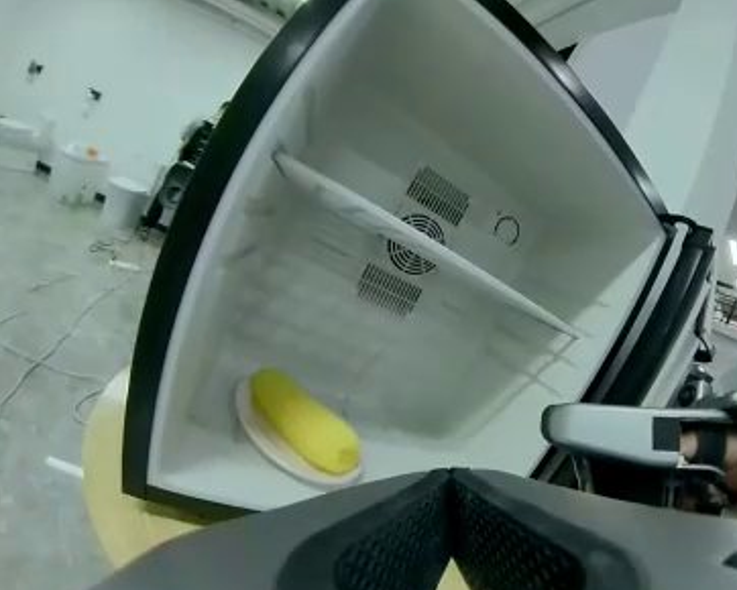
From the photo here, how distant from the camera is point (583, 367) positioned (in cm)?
28.6

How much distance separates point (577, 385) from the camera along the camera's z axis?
0.931ft

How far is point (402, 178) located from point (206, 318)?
0.285m

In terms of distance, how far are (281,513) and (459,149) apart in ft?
1.392

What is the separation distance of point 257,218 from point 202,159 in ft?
0.311

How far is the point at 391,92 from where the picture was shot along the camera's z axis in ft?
1.061

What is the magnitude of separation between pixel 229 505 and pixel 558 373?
367 millimetres

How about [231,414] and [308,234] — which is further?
[308,234]

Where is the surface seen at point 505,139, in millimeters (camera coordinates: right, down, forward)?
(142, -175, 297)

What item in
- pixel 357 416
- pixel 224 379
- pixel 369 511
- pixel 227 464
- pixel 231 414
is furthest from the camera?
pixel 357 416

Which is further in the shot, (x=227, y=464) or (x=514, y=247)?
(x=514, y=247)

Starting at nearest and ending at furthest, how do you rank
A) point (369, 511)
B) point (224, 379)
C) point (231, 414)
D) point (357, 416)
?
1. point (369, 511)
2. point (231, 414)
3. point (224, 379)
4. point (357, 416)

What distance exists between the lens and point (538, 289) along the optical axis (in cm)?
39.6

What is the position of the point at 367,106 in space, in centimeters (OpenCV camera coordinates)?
(-0.9, -23.1, 35.5)

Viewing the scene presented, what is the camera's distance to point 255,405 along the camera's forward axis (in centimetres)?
33.4

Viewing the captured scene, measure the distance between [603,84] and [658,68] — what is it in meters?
0.245

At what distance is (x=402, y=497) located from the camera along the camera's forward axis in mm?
82

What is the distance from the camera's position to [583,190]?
28.3 cm

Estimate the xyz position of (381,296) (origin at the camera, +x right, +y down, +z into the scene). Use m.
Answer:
(0.018, 0.001, 0.427)

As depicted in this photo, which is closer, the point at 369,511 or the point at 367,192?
the point at 369,511

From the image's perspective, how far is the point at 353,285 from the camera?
16.40 inches

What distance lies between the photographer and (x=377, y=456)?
13.89 inches

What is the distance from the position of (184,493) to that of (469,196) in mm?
462
